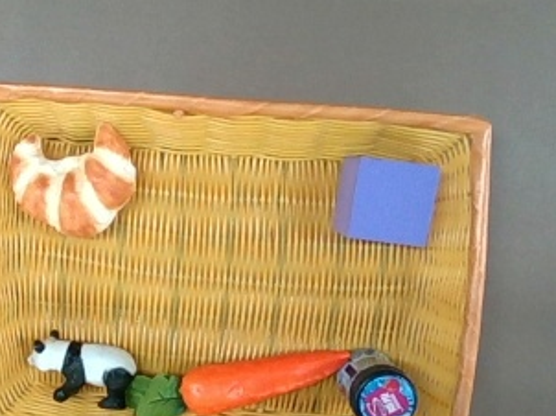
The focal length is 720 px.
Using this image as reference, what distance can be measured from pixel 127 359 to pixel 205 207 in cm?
14.3

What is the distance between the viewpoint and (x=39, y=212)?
0.552m

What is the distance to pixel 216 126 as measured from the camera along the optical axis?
562 millimetres

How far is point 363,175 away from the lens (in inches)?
21.75

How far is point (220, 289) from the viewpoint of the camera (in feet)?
1.977

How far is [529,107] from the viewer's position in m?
0.632

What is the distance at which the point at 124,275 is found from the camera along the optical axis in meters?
0.594

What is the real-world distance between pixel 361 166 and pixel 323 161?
62mm

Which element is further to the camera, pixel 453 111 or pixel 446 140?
pixel 453 111

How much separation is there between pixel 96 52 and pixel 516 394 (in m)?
0.462

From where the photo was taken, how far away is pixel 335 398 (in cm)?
61.1

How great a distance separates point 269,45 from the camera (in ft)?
1.996

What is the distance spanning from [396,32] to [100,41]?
0.792 ft

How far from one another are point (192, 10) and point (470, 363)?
1.170ft

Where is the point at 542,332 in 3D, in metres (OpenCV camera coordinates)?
(0.224, 0.108, 0.638)

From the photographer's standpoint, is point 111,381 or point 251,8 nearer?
point 111,381

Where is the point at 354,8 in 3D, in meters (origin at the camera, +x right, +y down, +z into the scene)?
(0.059, -0.159, 0.615)

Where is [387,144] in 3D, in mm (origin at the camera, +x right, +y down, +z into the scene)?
(83, -47, 583)

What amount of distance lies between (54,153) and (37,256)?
0.288 ft

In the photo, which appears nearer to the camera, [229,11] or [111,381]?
[111,381]

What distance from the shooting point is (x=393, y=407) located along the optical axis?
20.91 inches
